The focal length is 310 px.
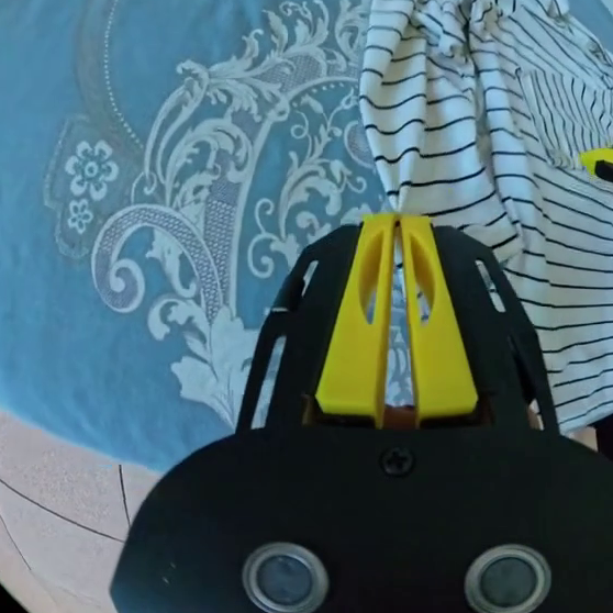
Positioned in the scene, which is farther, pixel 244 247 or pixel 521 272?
pixel 521 272

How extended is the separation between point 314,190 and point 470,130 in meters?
0.216

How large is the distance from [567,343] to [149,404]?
0.534 metres

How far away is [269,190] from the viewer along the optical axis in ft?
0.864

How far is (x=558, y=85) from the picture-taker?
0.320 meters

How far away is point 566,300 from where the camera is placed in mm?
356

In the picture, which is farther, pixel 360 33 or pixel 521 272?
pixel 521 272

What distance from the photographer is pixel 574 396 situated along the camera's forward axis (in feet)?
1.241

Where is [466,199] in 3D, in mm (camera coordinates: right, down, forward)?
(181, -119, 305)

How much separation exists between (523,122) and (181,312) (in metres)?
0.492

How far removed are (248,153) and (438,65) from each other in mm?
265

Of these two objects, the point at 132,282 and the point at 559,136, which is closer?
the point at 132,282

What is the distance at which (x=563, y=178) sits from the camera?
34.0 centimetres

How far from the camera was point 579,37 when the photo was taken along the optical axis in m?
0.313

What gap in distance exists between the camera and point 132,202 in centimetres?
24.3

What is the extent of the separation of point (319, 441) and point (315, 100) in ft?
0.977

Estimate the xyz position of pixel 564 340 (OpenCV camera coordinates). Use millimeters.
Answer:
(375, 74, 360)

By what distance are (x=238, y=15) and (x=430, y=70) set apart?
23.5cm

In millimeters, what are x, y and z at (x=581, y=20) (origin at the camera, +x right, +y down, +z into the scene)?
(659, -704, 320)

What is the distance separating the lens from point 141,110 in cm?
23.2

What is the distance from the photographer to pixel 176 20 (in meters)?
0.220
